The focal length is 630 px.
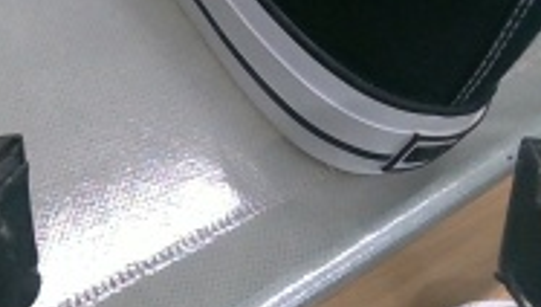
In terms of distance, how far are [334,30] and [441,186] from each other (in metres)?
0.059

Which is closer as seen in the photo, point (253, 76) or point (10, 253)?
point (10, 253)

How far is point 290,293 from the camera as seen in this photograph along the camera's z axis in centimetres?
15.0

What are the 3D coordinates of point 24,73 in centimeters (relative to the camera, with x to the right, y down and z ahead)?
(-6.6, -2.1, 16.4)

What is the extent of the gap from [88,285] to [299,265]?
0.051 m

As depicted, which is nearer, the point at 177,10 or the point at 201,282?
the point at 201,282

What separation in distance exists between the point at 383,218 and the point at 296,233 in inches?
0.99

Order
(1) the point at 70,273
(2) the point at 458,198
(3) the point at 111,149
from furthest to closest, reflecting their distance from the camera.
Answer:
(2) the point at 458,198
(3) the point at 111,149
(1) the point at 70,273

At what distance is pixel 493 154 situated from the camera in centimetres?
19.4

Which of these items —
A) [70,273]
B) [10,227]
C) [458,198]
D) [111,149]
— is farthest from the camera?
[458,198]

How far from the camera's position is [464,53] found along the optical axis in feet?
0.476

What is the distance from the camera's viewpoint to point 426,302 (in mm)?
392

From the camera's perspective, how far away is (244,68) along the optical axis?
17.4 centimetres

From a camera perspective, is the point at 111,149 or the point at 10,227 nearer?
the point at 10,227

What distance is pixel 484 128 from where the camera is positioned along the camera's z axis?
0.655 ft

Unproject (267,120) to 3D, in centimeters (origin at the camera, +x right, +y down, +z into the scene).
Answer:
(-0.1, -0.9, 18.1)

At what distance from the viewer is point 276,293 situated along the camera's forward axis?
14.9cm

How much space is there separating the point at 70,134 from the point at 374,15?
0.265 feet

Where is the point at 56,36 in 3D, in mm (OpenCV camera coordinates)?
(-60, -33, 173)

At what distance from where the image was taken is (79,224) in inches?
5.83

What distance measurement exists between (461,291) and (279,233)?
0.280 m

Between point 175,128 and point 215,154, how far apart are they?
13 millimetres

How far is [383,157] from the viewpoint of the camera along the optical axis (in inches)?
6.68
